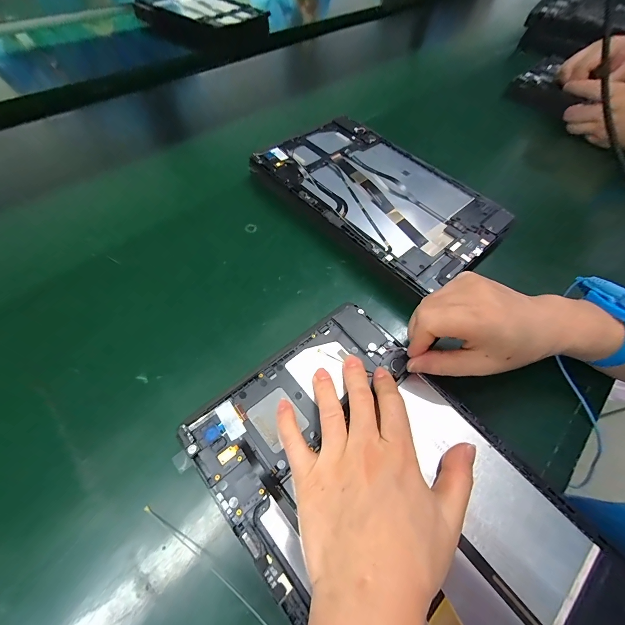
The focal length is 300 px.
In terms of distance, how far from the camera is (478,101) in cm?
88.4

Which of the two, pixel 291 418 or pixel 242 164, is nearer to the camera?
pixel 291 418

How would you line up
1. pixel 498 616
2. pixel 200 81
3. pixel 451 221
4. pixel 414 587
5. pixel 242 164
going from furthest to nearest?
pixel 242 164, pixel 200 81, pixel 451 221, pixel 498 616, pixel 414 587

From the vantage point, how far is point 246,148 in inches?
31.90

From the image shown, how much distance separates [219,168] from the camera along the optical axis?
822mm

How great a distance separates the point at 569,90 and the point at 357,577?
0.621 meters

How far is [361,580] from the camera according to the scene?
127 mm

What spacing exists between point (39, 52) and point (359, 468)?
1.220 meters

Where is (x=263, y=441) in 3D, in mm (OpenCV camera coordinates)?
(-29, 77, 180)

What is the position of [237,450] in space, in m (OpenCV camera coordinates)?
(-0.044, 0.081, 0.176)

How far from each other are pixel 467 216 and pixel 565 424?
19.4 cm

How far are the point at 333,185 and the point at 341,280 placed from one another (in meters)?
0.109

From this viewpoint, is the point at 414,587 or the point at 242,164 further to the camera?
the point at 242,164

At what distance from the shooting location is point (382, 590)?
12.4 centimetres

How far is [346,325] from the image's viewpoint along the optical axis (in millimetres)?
224

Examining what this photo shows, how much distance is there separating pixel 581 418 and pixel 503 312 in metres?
0.131

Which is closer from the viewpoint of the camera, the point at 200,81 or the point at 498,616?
the point at 498,616

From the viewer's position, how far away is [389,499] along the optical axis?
0.145m

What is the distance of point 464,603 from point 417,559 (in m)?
0.049

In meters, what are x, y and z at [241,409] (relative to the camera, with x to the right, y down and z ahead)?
(-0.044, 0.061, 0.189)

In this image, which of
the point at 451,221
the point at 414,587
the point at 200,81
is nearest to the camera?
the point at 414,587

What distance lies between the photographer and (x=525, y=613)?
0.488ft

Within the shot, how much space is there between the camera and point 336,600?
0.126m
